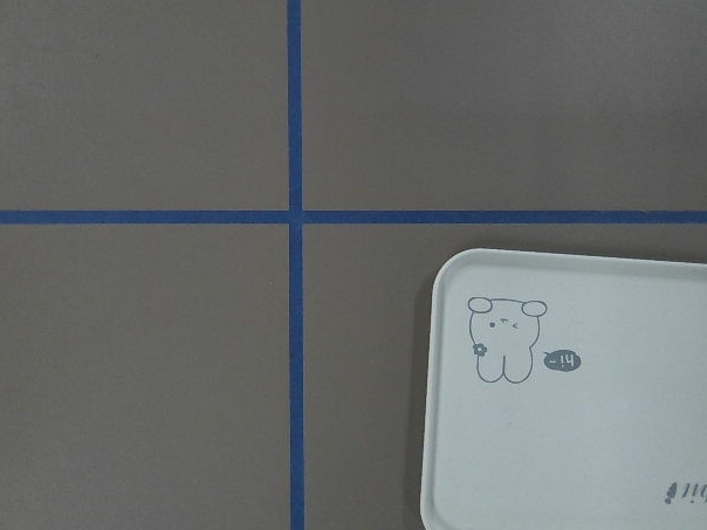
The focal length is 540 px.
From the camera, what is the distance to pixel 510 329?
1.326ft

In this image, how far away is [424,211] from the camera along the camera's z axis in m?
0.41

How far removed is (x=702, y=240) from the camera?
16.52 inches

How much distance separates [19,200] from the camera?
0.39 meters

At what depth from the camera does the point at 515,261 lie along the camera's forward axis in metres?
0.40

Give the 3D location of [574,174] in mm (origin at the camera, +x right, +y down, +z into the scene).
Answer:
(168, -68, 416)

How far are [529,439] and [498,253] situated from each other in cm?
14.0

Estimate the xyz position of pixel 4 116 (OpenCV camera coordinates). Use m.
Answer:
(-0.251, -0.107, 0.391)

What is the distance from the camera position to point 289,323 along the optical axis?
397mm

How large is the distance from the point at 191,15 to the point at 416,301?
0.27m

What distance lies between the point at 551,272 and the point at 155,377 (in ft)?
0.99

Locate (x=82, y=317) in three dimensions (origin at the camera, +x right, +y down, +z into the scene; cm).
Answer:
(-19.4, 3.8, 38.8)

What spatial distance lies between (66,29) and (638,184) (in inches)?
17.38

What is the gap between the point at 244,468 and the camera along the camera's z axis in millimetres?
390

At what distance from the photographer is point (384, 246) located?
40.4cm

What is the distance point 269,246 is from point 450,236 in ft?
0.44

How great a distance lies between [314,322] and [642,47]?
329 mm

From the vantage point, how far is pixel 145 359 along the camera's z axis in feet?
1.28

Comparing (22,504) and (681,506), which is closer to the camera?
(22,504)
